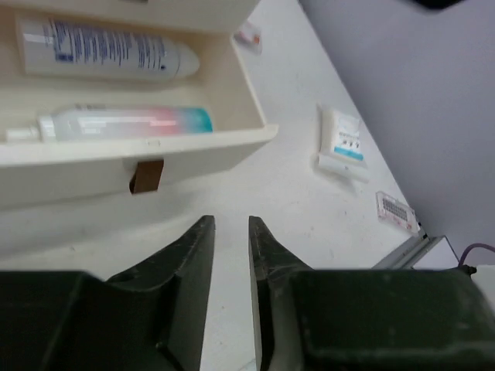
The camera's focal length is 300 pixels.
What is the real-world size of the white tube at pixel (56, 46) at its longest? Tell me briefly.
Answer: It comes to about 0.157 m.
